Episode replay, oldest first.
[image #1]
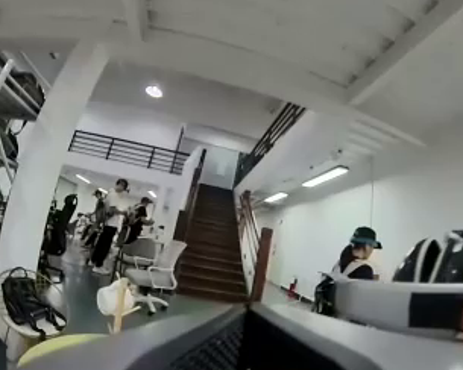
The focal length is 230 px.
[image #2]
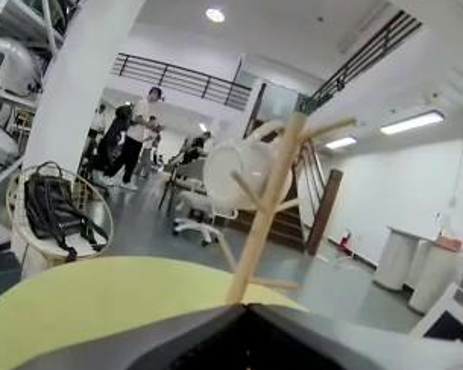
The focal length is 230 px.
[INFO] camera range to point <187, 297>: 0.38 m
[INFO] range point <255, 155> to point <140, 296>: 0.29 m
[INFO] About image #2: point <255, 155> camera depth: 0.28 m
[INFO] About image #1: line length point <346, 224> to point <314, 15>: 3.10 m
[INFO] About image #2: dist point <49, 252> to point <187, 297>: 0.75 m
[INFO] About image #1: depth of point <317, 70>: 1.95 m
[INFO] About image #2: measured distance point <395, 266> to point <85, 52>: 3.57 m
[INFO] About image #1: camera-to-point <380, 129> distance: 2.54 m
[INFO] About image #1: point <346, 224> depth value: 3.48 m
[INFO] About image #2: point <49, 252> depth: 0.76 m
